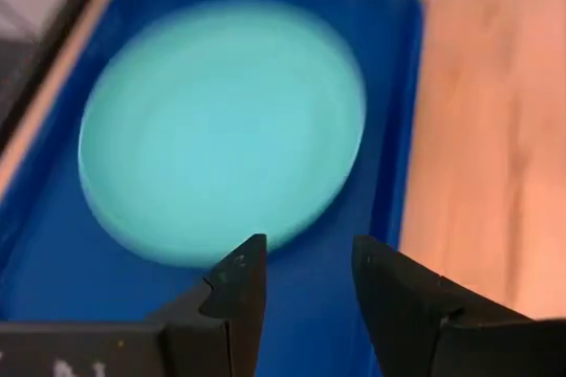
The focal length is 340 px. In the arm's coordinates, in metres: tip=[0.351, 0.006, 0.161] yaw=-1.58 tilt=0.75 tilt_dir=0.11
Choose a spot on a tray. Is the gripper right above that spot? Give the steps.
Tray: pixel (49, 271)
Where the gripper would land: (316, 298)
Gap right in the image ~ -0.232 m
Gap up in the image ~ 0.025 m
Image right, in the arm's axes = (cos(yaw), sin(yaw)) = (cos(-1.58), sin(-1.58)) = (-0.009, -1.000)
Image up, in the arm's axes = (-sin(yaw), cos(yaw)) = (1.000, -0.009)
Move = gap right * image right + gap up * image up = -0.232 * (-0.009, -1.000) + 0.025 * (1.000, -0.009) = (0.027, 0.232) m
Target = tip + move = (0.351, 0.006) + (0.027, 0.232) = (0.378, 0.238) m
Distance to move = sqrt(0.027**2 + 0.232**2) = 0.234 m
Lined up (within 0.02 m)? 0.234 >= 0.02, so no
